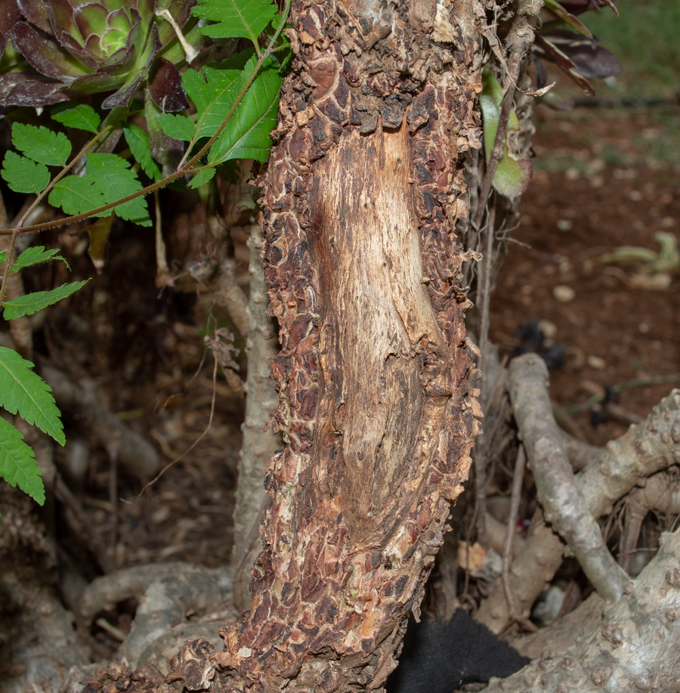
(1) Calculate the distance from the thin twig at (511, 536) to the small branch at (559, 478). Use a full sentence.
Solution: The thin twig at (511, 536) and the small branch at (559, 478) sit about 5.3 cm from each other.
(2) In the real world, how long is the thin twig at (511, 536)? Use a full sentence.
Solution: Taking its longest dimension, the thin twig at (511, 536) measures about 10.3 cm.
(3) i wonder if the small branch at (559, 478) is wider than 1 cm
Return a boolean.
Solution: True
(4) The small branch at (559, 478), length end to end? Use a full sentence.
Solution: Lengthwise, the small branch at (559, 478) comes in at around 14.6 cm.
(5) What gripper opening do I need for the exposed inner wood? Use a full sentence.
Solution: A grasp on the exposed inner wood requires a jaw opening of about 4.8 cm.
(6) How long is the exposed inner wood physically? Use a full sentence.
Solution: A ruler laid along the exposed inner wood would read about 17.2 cm.
